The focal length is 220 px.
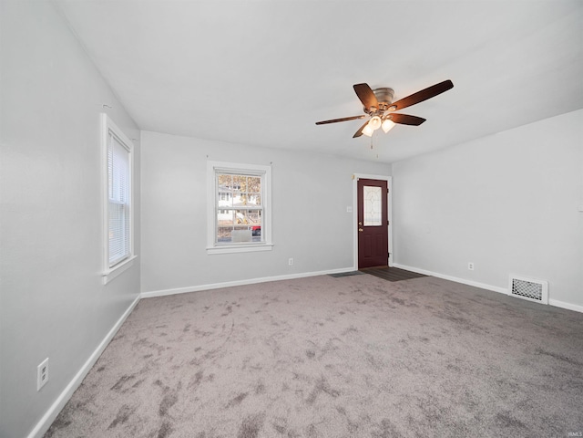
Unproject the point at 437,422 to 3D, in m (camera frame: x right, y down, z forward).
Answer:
(0.87, 1.21, 1.33)

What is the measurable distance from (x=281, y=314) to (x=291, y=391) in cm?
129

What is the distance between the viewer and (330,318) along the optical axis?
9.00 ft

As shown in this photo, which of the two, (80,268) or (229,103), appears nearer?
(80,268)

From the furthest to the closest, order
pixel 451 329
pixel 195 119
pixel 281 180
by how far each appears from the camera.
1. pixel 281 180
2. pixel 195 119
3. pixel 451 329

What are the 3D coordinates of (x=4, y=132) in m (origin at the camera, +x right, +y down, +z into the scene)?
(-1.33, -0.40, 1.03)

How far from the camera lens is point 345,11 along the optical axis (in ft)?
4.82

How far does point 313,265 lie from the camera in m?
4.71

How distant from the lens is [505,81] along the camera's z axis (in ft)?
7.22

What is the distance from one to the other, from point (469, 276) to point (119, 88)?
5.80 m

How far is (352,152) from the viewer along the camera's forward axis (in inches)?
184

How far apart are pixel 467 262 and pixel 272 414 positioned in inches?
168

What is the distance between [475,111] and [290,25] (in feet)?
8.81

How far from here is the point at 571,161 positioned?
292 centimetres

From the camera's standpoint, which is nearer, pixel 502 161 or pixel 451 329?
pixel 451 329

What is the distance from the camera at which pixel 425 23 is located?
154 centimetres

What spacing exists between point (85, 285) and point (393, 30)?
9.88 ft

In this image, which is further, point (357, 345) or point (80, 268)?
point (357, 345)

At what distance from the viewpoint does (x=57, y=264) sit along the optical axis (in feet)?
4.63

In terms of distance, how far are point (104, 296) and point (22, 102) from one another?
65.9 inches

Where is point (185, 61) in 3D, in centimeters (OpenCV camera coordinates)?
(-92, -137, 194)

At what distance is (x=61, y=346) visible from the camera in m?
1.44

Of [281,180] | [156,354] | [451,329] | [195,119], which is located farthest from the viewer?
[281,180]
